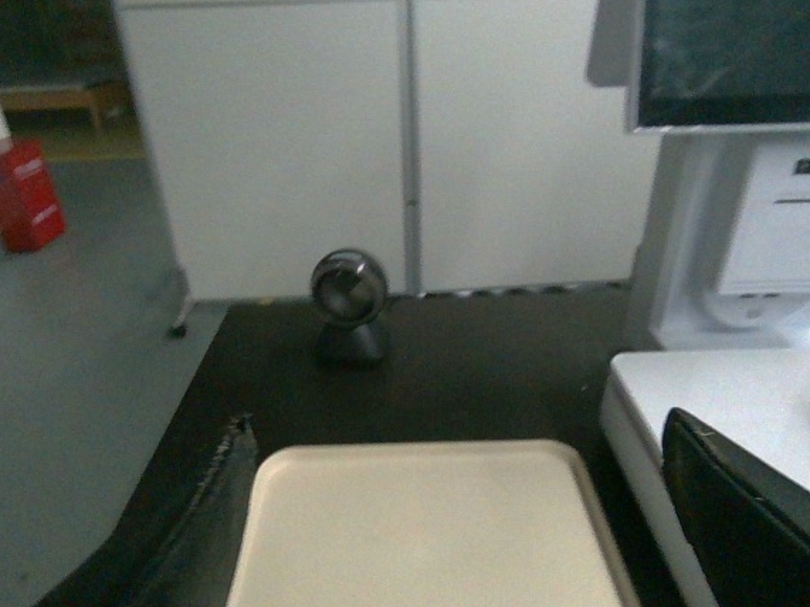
If I want the jaws centered on the beige tray at 433,543 vertically in the wrist view, how far up or down do I go?
[A] up by 33 cm
[B] down by 33 cm
B
gripper pushed 10 cm where it points... still short of the beige tray at 433,543?
[A] No
[B] Yes
B
